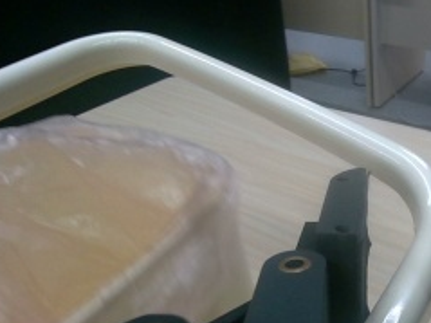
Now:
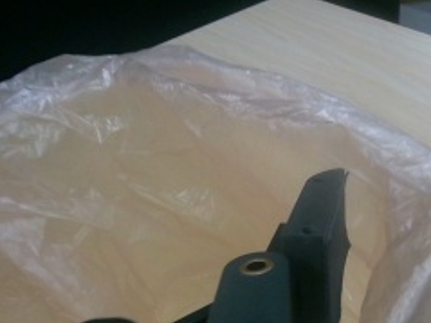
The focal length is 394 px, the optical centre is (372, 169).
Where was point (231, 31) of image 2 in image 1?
[118, 111]
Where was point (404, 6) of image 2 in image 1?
[298, 79]
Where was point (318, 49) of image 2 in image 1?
[198, 119]
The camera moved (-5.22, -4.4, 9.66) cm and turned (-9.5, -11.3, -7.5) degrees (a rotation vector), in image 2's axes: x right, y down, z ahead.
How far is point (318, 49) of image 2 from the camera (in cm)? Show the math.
In image 1: (198, 119)
Lens distortion: small
Without the rotation = (198, 119) rotated by (9.5, 11.3, 7.5) degrees = (291, 39)
Disparity in x = 291 - 318 = -27 px
Pixels from centre = 291 - 372 = -81 px
Depth = (focal length * move right - pixels from centre * move ahead) / disparity = (394 * (-5.22) - (-81) * 9.66) / (-27) = (-2056.68 - (-782.46)) / (-27) = -1274.22 / (-27) = 47.2 cm
